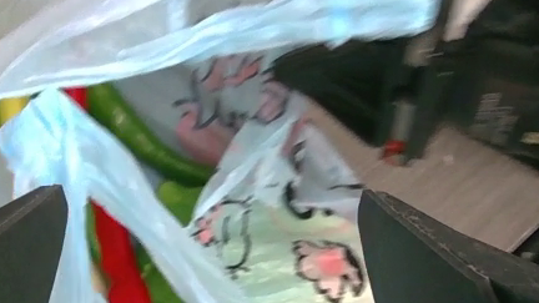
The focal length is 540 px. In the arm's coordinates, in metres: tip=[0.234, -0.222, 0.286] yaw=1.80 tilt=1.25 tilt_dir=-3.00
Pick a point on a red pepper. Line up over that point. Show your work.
Red pepper: at (126, 294)
Where the gripper would land: (162, 251)
Error right in the image ~ -0.005 m
Error up in the image ~ -0.010 m
Image right, in the arm's axes = (cos(yaw), sin(yaw)) = (cos(1.80), sin(1.80)) = (-0.227, 0.974)
Image up, in the arm's axes = (-sin(yaw), cos(yaw)) = (-0.974, -0.227)
Move = error right * image right + error up * image up = -0.005 * (-0.227, 0.974) + (-0.010) * (-0.974, -0.227) = (0.011, -0.003) m
Target = tip + move = (0.234, -0.222) + (0.011, -0.003) = (0.245, -0.225) m
Length of the move = sqrt(0.011**2 + (-0.003)**2) = 0.011 m
Lined up to begin with (within 0.02 m)? 0.011 < 0.02, so yes
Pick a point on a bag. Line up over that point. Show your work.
Bag: at (120, 18)
Where the gripper would land: (162, 251)
Error right in the image ~ -0.027 m
Error up in the image ~ 0.075 m
Image right, in the arm's axes = (cos(yaw), sin(yaw)) = (cos(1.80), sin(1.80)) = (-0.227, 0.974)
Image up, in the arm's axes = (-sin(yaw), cos(yaw)) = (-0.974, -0.227)
Move = error right * image right + error up * image up = -0.027 * (-0.227, 0.974) + 0.075 * (-0.974, -0.227) = (-0.067, -0.043) m
Target = tip + move = (0.234, -0.222) + (-0.067, -0.043) = (0.167, -0.265) m
Length of the move = sqrt((-0.067)**2 + (-0.043)**2) = 0.080 m
Lined up to begin with (within 0.02 m)? 0.080 >= 0.02, so no
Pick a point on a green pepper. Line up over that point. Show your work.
Green pepper: at (109, 107)
Where the gripper would land: (162, 251)
Error right in the image ~ -0.024 m
Error up in the image ~ 0.126 m
Image right, in the arm's axes = (cos(yaw), sin(yaw)) = (cos(1.80), sin(1.80)) = (-0.227, 0.974)
Image up, in the arm's axes = (-sin(yaw), cos(yaw)) = (-0.974, -0.227)
Move = error right * image right + error up * image up = -0.024 * (-0.227, 0.974) + 0.126 * (-0.974, -0.227) = (-0.117, -0.052) m
Target = tip + move = (0.234, -0.222) + (-0.117, -0.052) = (0.117, -0.274) m
Length of the move = sqrt((-0.117)**2 + (-0.052)**2) = 0.128 m
Lined up to begin with (within 0.02 m)? 0.128 >= 0.02, so no
